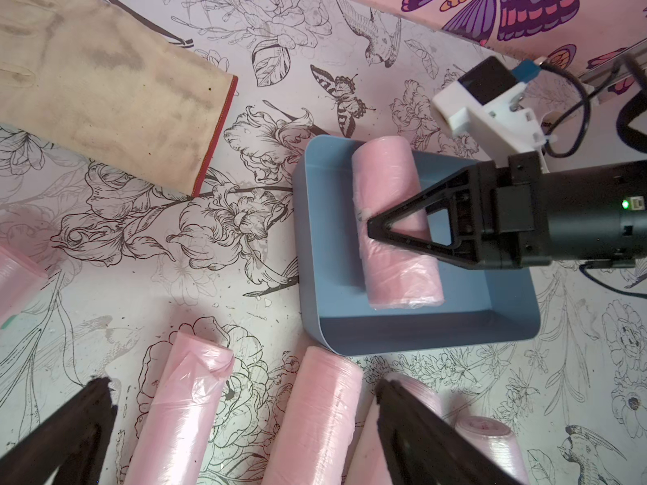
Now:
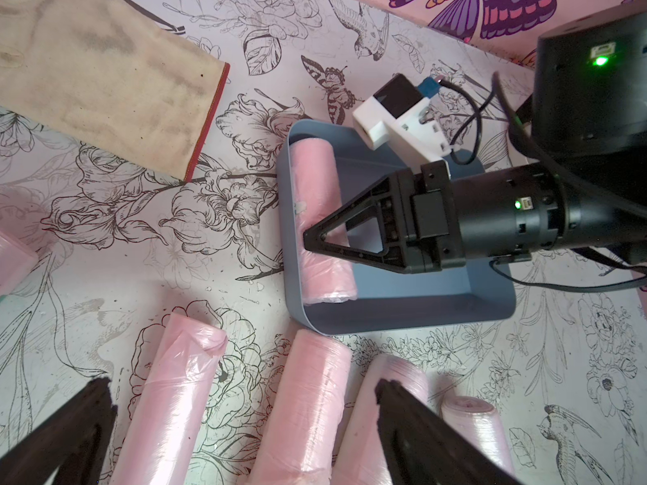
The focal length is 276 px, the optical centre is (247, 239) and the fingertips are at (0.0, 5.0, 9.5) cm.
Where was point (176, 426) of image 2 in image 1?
[182, 450]
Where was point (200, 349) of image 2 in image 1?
[206, 371]
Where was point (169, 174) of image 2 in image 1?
[176, 189]
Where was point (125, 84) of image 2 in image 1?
[133, 100]
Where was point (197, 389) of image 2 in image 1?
[203, 411]
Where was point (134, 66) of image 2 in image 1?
[142, 82]
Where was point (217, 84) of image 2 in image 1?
[225, 96]
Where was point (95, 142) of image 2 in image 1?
[104, 158]
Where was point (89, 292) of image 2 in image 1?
[97, 309]
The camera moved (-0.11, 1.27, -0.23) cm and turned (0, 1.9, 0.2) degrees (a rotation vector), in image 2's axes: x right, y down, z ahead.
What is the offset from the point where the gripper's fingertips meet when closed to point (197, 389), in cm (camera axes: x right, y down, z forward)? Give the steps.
Same point in image 1: (203, 411)
Lens distortion: small
Corrected for the turn = (203, 411) rotated by (0, -1.9, -0.2) degrees = (194, 412)
Shift in y = 412 − 389 = 23 px
Pixels from centre = 412 − 239 = 173 px
Depth = (focal length × move down − pixels from centre × move ahead) / shift = (276 × 1.27 − 173 × (-0.23)) / 23 = (350.52 − (-39.79)) / 23 = 390.31 / 23 = 17.0 cm
Right of the camera ≈ -3.0 cm
Down from the camera ≈ 8.6 cm
From the fingertips = (right, down, depth) − fingertips = (-3.0, 8.6, 17.0) − (0.0, 5.0, 9.5) = (-3.0, 3.6, 7.5) cm
Would the fingertips close on that exact spot? no
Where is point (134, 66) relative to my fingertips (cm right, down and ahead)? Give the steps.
Same point in image 1: (142, 82)
Lens distortion: small, but non-square pixels can throw off triangulation
Depth by eye ≈ 24.4 cm
Right of the camera ≈ -9.9 cm
Down from the camera ≈ -14.3 cm
From the fingertips = (right, down, depth) − fingertips = (-9.9, -14.3, 24.4) − (0.0, 5.0, 9.5) = (-9.9, -19.3, 14.9) cm
Would the fingertips close on that exact spot? no
